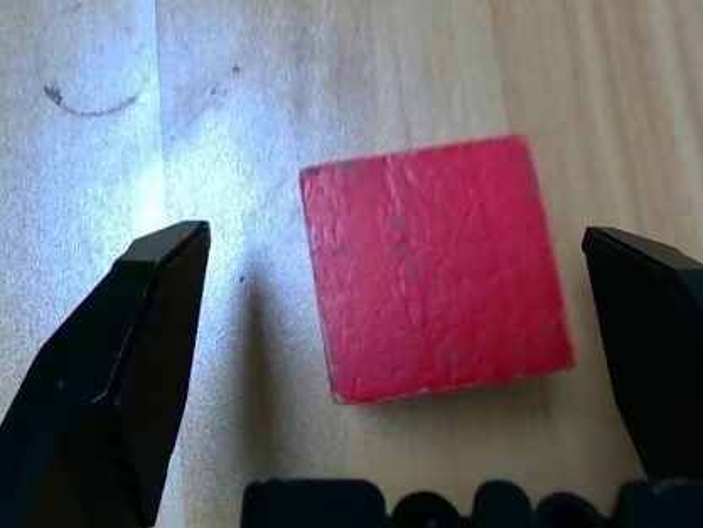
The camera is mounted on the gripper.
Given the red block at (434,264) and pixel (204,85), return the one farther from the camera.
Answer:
Pixel (204,85)
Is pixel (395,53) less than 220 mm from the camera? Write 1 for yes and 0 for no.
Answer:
1
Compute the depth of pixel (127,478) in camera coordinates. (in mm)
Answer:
About 89 mm
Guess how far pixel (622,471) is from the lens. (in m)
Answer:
About 0.137 m
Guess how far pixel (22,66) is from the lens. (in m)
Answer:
About 0.153 m
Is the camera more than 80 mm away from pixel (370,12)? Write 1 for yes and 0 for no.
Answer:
1
